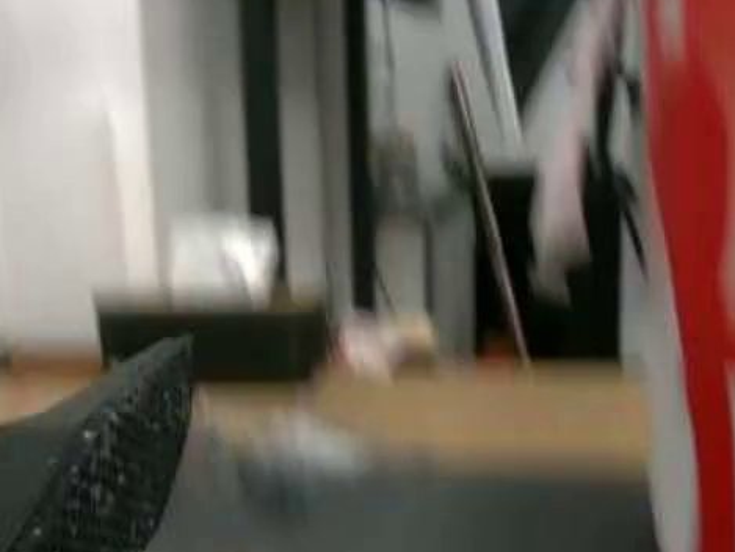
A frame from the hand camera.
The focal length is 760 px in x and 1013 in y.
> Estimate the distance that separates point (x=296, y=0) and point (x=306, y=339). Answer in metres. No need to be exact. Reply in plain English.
Straight-line distance, point (x=296, y=0) to point (x=306, y=339): 0.5 m.
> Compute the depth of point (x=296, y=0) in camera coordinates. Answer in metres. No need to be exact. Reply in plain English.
Looking through the camera, point (x=296, y=0) is about 1.2 m away.
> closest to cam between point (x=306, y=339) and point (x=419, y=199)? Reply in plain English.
Out of point (x=306, y=339) and point (x=419, y=199), closest to the camera is point (x=306, y=339).
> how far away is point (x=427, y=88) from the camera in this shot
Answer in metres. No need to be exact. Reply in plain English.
Along the camera's viewing axis, point (x=427, y=88) is 2.8 m out.
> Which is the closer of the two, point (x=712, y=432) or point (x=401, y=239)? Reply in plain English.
Comparing point (x=712, y=432) and point (x=401, y=239), the smaller distance from the camera belongs to point (x=712, y=432).
